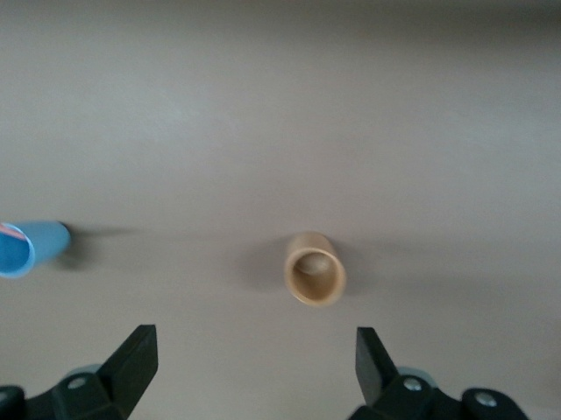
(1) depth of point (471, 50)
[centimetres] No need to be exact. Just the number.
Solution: 54
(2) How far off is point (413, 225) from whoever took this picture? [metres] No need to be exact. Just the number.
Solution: 0.58
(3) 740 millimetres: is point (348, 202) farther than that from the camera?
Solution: no
